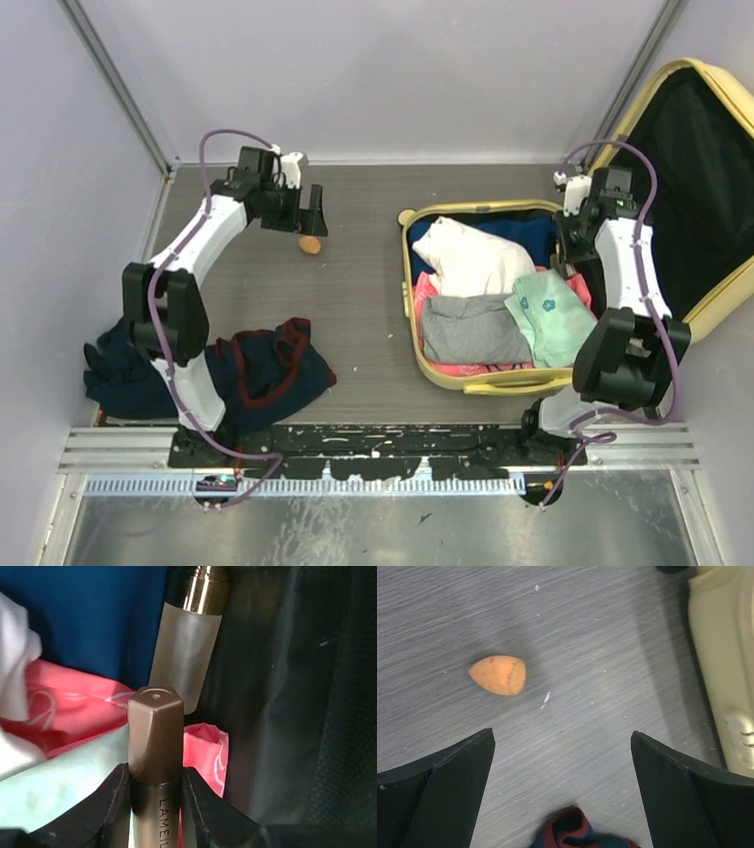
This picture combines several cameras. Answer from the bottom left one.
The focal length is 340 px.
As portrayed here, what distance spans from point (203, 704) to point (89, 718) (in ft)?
0.264

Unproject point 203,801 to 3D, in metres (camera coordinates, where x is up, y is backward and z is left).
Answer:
(-0.028, -0.098, -0.004)

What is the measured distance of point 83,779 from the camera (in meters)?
0.171

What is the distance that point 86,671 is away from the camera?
0.625 feet

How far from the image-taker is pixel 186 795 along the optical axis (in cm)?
10.8

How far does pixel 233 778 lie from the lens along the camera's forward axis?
0.209m

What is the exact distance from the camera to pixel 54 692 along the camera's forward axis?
0.187m

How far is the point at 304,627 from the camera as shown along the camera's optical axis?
0.172m

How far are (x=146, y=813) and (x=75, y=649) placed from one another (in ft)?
0.324

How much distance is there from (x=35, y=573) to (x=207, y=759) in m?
0.136

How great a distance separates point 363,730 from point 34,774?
0.540ft

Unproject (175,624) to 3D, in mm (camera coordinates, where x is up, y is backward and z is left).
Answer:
(48, -205, 8)

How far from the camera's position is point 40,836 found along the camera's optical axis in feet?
0.213

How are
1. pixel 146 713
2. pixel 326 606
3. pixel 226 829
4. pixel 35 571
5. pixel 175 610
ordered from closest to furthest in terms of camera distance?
pixel 226 829, pixel 146 713, pixel 35 571, pixel 326 606, pixel 175 610

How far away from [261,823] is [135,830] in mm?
92

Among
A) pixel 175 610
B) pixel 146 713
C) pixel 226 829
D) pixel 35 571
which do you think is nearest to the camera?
pixel 226 829

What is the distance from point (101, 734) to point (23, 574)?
3.36 inches

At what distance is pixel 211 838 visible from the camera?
6.9cm

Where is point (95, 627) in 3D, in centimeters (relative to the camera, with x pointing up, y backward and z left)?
(4.0, -17.0, 4.7)

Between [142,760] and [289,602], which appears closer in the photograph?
[142,760]

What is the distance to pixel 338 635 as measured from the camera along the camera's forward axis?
7.15 inches

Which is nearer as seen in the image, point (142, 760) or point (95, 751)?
point (142, 760)

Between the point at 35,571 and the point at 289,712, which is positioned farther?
the point at 289,712
